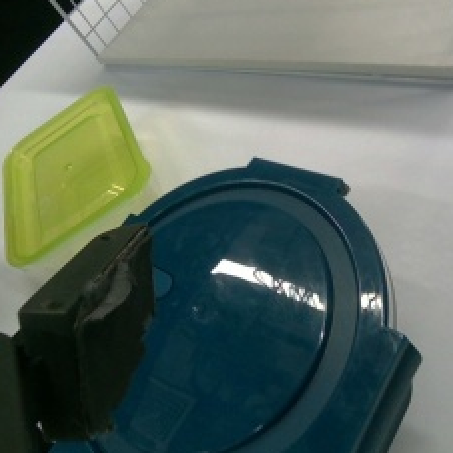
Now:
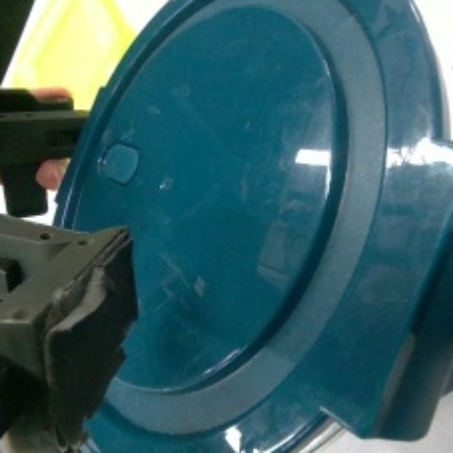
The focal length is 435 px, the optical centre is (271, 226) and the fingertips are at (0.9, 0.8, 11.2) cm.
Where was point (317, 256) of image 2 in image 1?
[313, 372]
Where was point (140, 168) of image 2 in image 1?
[172, 291]
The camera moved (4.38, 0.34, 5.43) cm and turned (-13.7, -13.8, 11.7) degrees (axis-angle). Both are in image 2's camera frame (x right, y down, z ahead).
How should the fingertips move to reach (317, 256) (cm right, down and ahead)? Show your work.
Match in image 1: (313, 372)
Lens distortion: small
Without the rotation = (313, 372) rotated by (13.7, 13.8, -11.7) degrees = (438, 246)
Parallax in x = 438 − 317 = 121 px
Pixels from centre = 438 − 271 = 167 px
Depth = (focal length × move right − pixels from centre × move ahead) / parallax = (435 × 4.38 − 167 × 5.43) / 121 = (1905.3 − 906.81) / 121 = 998.49 / 121 = 8.3 cm
Right of the camera = (x − centre x) × depth / focal length = (317 − 271) × 8.3 / 435 = 0.9 cm
Down from the camera = (y − centre y) × depth / focal length = (256 − 226) × 8.3 / 435 = 0.6 cm
Offset = (right, down, depth) − fingertips = (0.9, 0.6, 8.3) − (0.9, 0.8, 11.2) = (0.0, -0.2, -2.9) cm
Is that point where the fingertips would close? maybe
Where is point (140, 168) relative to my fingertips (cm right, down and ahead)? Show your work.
Match in image 1: (172, 291)
Lens distortion: small
Without the rotation = (172, 291) rotated by (13.7, 13.8, -11.7) degrees = (283, 194)
Parallax in x = 283 − 140 = 143 px
Pixels from centre = 283 − 271 = 12 px
Depth = (focal length × move right − pixels from centre × move ahead) / parallax = (435 × 4.38 − 12 × 5.43) / 143 = (1905.3 − 65.16) / 143 = 1840.14 / 143 = 12.9 cm
Right of the camera = (x − centre x) × depth / focal length = (140 − 271) × 12.9 / 435 = -3.9 cm
Down from the camera = (y − centre y) × depth / focal length = (168 − 226) × 12.9 / 435 = -1.7 cm
Offset = (right, down, depth) − fingertips = (-3.9, -1.7, 12.9) − (0.9, 0.8, 11.2) = (-4.8, -2.5, 1.7) cm
Is that point where the fingertips would close? no
